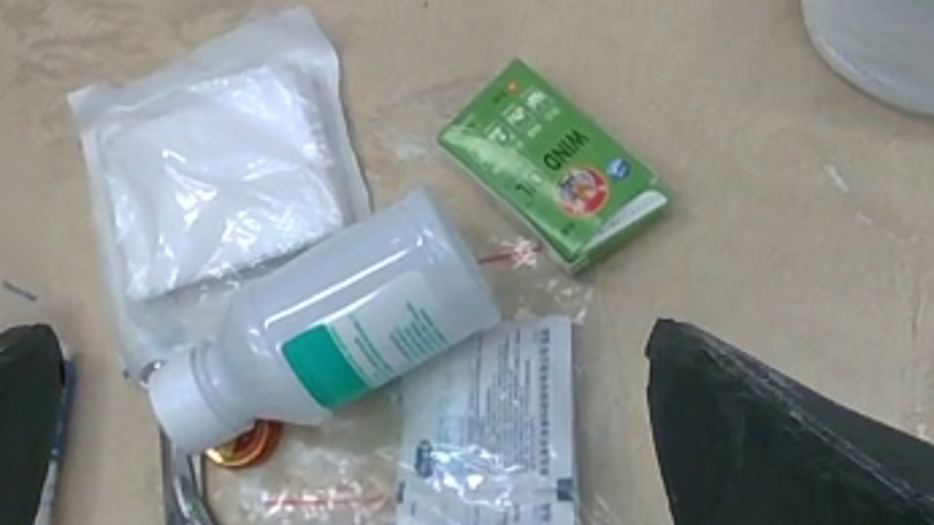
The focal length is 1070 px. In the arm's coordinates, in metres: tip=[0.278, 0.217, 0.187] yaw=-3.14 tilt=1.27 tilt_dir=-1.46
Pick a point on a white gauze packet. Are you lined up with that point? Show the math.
White gauze packet: pixel (223, 169)
Where the gripper would land if lowered vertically: (549, 486)
Error right in the picture ≈ -0.096 m
Error up in the picture ≈ 0.102 m
Picture right, in the arm's axes = (cos(yaw), sin(yaw)) = (cos(-3.14), sin(-3.14)) = (-1.000, -0.002)
Picture up, in the arm's axes = (-sin(yaw), cos(yaw)) = (0.002, -1.000)
Move = error right * picture right + error up * picture up = -0.096 * (-1.000, -0.002) + 0.102 * (0.002, -1.000) = (0.096, -0.102) m
Goal = tip + move = (0.278, 0.217) + (0.096, -0.102) = (0.374, 0.115) m
Length of the move = sqrt(0.096^2 + (-0.102)^2) = 0.140 m
Lined up (within 0.02 m)? 0.140 >= 0.02, so no
